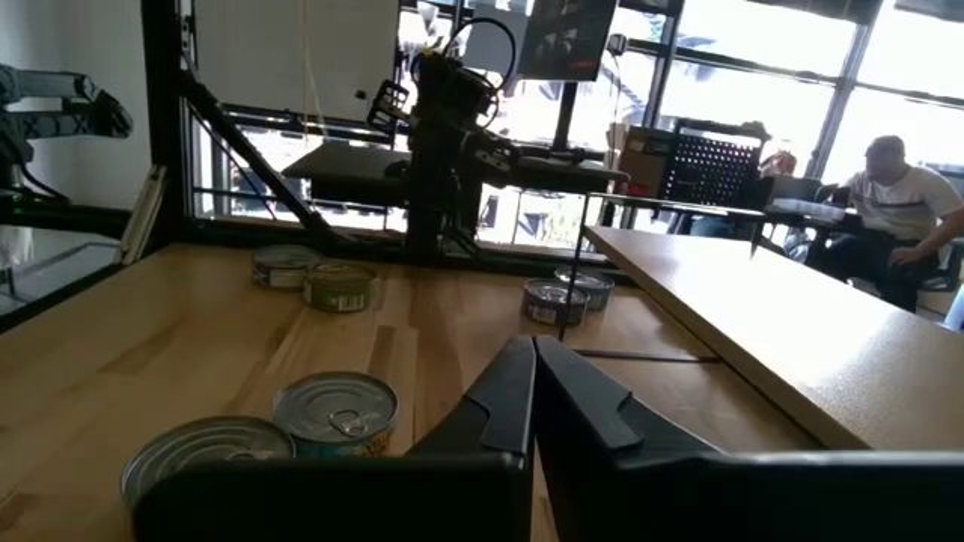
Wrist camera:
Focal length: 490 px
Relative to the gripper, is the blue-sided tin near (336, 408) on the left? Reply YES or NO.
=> YES
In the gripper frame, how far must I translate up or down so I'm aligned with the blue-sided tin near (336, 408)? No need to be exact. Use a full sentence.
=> In the tool frame, the up-or-down offset from the tool line to the blue-sided tin near (336, 408) is 15 centimetres down.
